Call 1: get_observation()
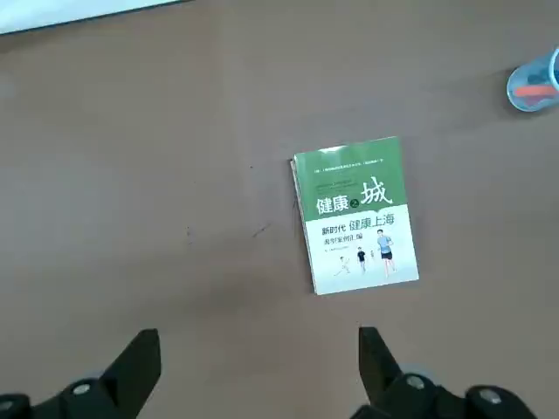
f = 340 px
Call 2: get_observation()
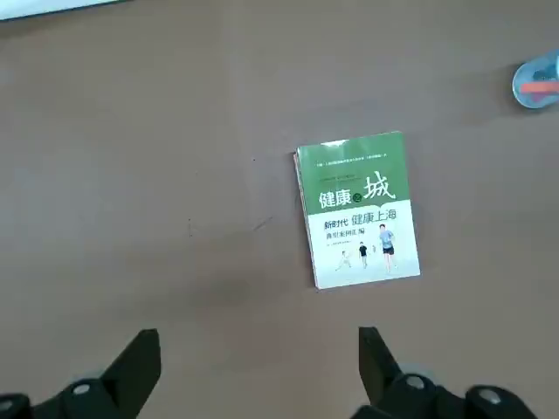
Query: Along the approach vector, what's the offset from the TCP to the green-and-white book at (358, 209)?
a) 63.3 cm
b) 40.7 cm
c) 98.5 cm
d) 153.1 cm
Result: b
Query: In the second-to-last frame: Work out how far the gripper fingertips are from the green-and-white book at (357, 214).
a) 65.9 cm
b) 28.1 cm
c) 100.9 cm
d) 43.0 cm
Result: d
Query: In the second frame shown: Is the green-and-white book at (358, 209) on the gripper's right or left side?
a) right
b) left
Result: a
